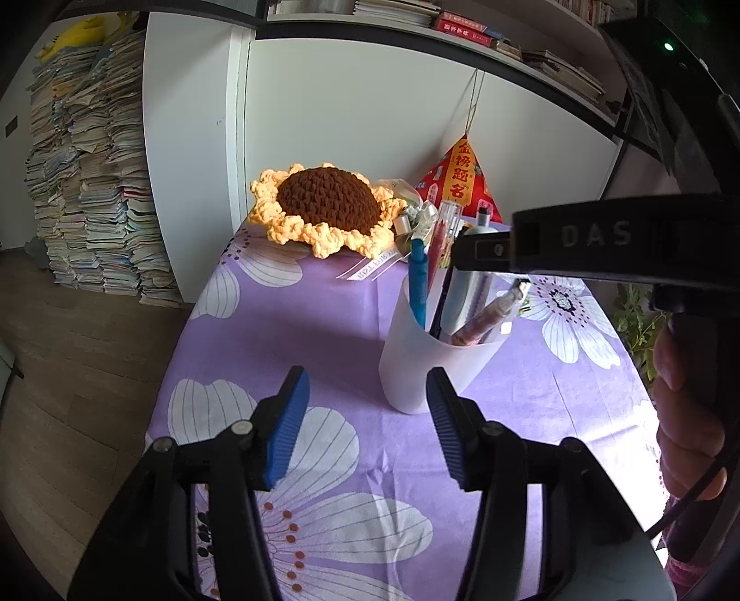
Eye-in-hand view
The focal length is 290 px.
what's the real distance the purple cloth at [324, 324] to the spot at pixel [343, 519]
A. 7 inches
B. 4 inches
A
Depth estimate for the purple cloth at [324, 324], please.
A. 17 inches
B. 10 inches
B
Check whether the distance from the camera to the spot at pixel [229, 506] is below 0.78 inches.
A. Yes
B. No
B
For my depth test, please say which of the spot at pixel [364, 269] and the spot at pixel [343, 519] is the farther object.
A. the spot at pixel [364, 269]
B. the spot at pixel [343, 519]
A
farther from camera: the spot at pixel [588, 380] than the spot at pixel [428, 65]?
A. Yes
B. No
B
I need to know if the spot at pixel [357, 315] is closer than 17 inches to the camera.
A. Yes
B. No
A
